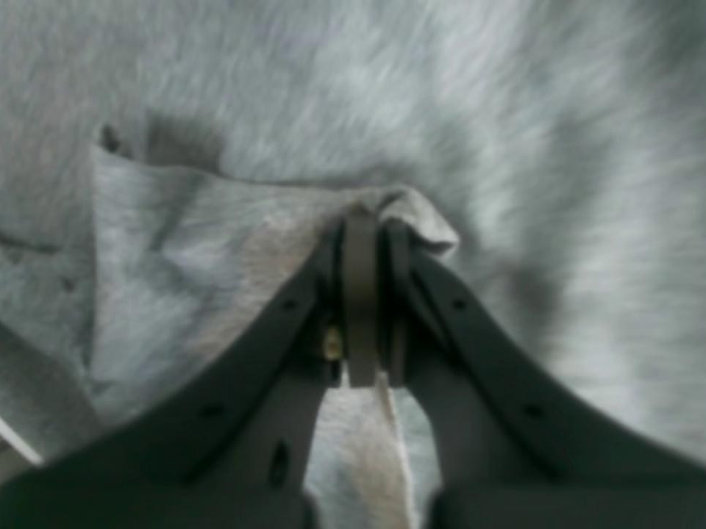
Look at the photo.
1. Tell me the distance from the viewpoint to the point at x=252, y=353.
7.1 cm
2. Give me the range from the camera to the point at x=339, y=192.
13.9 cm
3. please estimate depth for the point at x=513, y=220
12.6 cm
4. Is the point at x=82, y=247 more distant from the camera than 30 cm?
nope
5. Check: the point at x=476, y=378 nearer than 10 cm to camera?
yep
